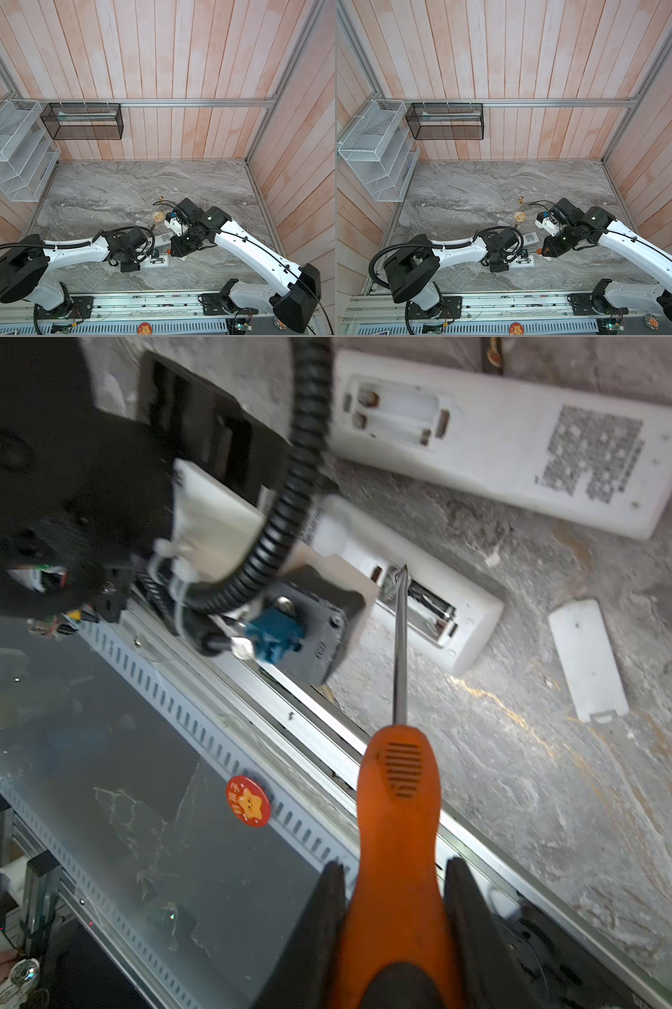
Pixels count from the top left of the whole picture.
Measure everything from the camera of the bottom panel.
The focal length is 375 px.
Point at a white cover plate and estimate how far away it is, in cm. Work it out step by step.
Location: (588, 660)
Endpoints: (570, 601), (606, 722)
Apparent size = √((606 - 570)² + (722 - 601)²) = 126 px
Physical size ≈ 6.4 cm
Distance from the camera = focal length · physical size / apparent size = 375 · 6.4 / 126 = 19.0 cm
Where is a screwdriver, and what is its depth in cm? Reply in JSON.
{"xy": [399, 791], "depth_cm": 9.1}
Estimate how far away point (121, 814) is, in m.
0.443
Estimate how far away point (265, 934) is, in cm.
38.3
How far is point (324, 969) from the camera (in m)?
0.063
